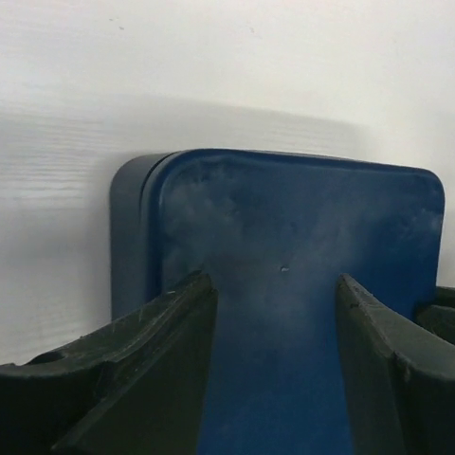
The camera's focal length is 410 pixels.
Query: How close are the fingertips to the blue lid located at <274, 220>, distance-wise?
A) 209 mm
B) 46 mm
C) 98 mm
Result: B
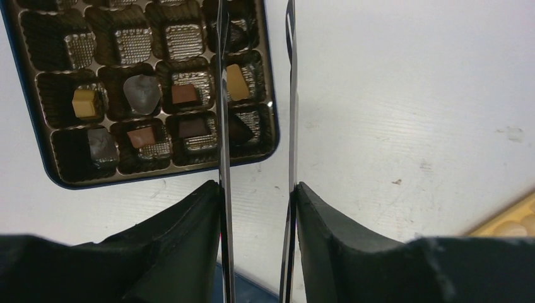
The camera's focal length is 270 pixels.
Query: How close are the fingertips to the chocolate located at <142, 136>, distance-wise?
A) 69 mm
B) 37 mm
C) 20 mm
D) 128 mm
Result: D
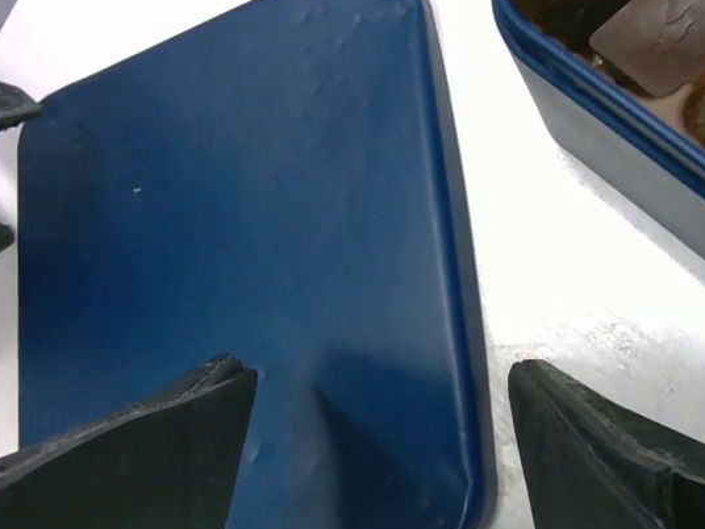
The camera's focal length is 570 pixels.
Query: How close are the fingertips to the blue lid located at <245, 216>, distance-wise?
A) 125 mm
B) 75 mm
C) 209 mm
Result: B
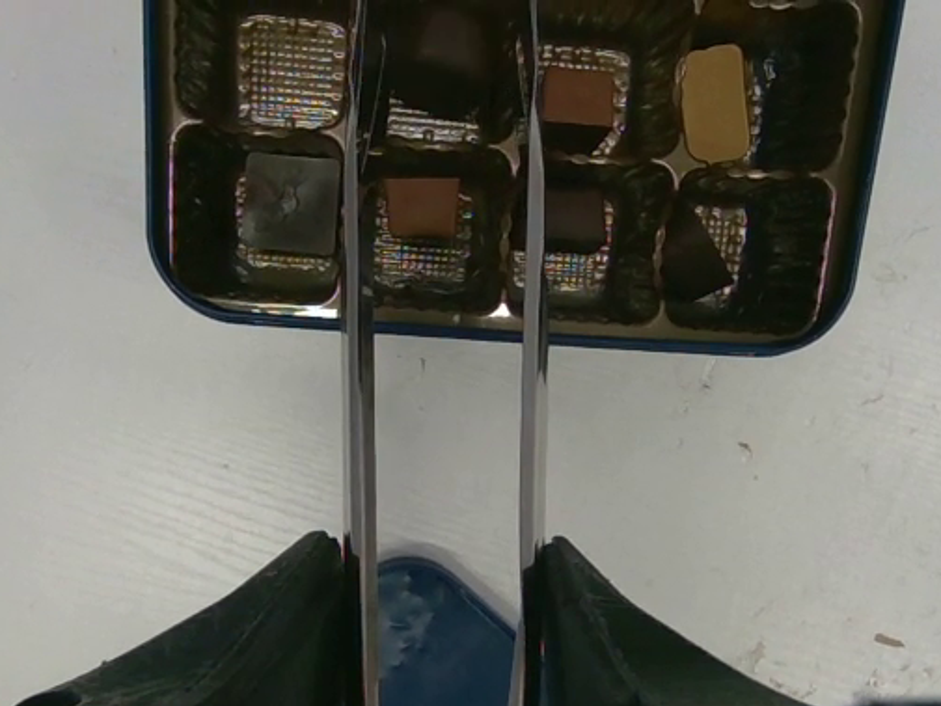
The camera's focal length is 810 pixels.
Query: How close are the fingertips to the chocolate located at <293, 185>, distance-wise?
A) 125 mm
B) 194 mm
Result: A
